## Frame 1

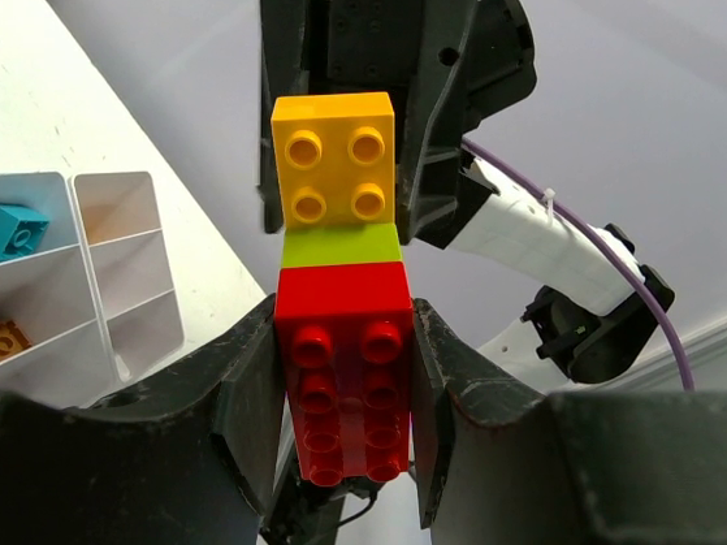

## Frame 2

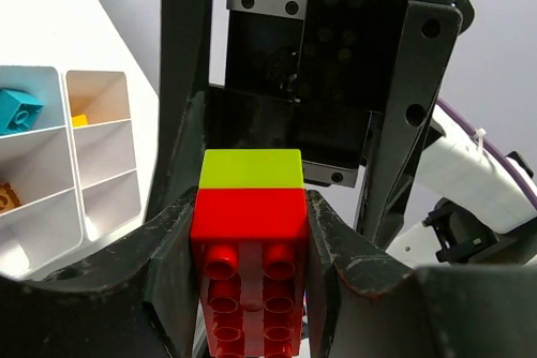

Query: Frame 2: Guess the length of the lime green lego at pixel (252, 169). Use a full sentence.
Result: Based on the photo, the length of the lime green lego at pixel (252, 169) is estimated at 31 millimeters.
